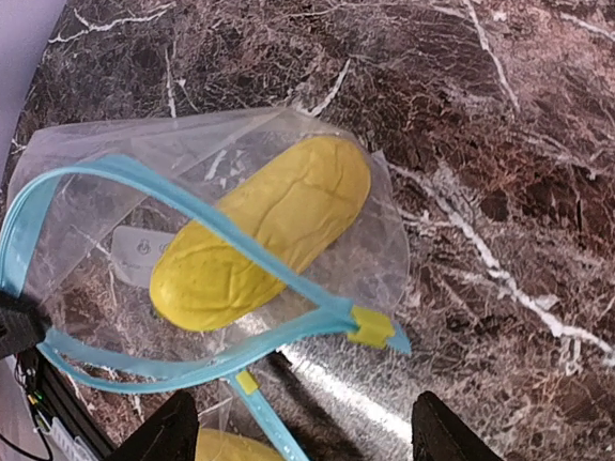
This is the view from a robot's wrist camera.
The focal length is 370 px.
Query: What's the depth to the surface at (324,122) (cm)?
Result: From the lens, the surface at (324,122) is about 21.9 centimetres away.
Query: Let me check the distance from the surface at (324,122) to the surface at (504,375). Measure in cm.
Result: The Euclidean distance from the surface at (324,122) to the surface at (504,375) measures 18.3 centimetres.
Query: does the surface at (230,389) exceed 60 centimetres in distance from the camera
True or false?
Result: false
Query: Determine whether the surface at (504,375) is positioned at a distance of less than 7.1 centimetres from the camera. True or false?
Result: false
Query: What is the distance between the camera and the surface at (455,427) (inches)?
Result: The surface at (455,427) has a depth from the camera of 2.8 inches.
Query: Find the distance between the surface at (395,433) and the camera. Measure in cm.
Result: The distance between the lens and the surface at (395,433) is 19.6 centimetres.
